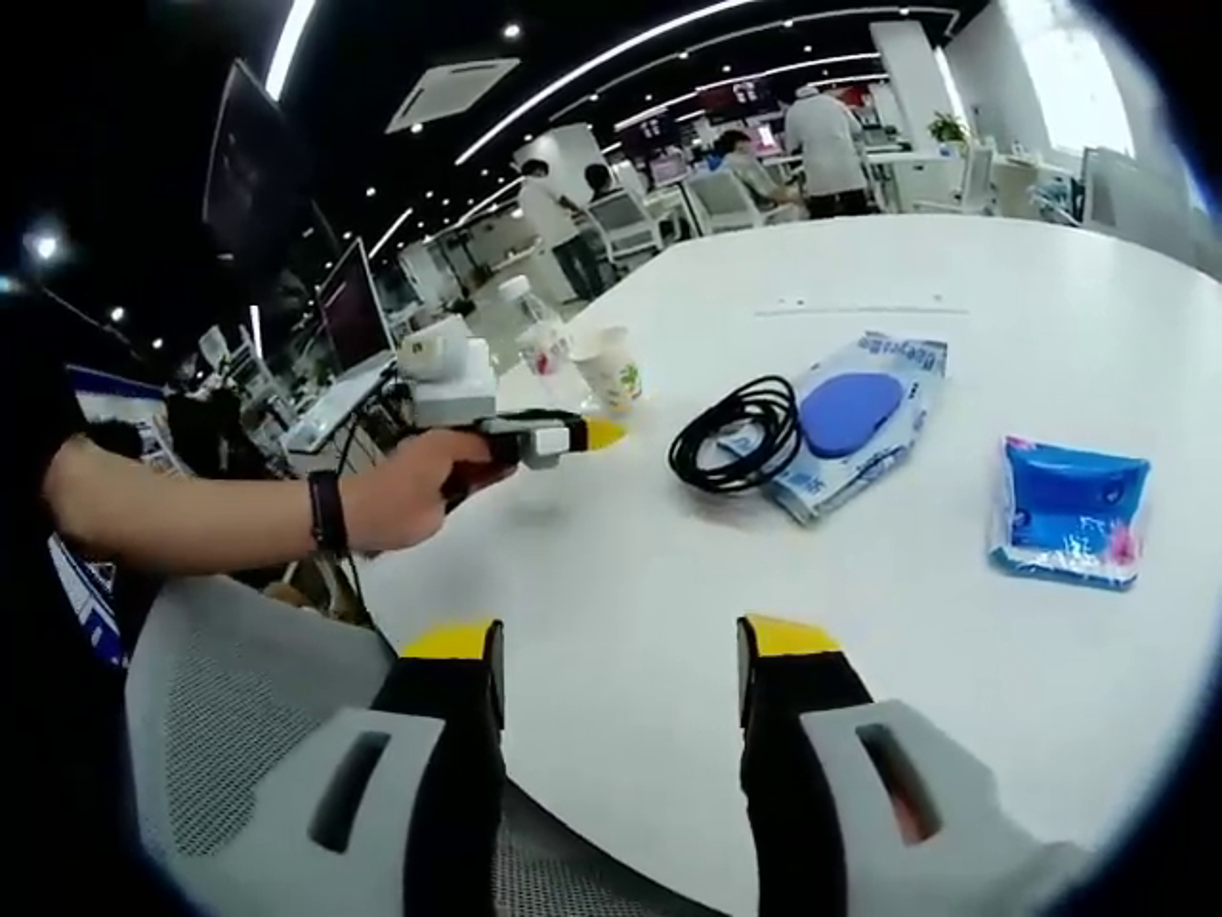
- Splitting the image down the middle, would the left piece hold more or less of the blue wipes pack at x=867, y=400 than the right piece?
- less
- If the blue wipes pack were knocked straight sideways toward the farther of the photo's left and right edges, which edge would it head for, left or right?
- left
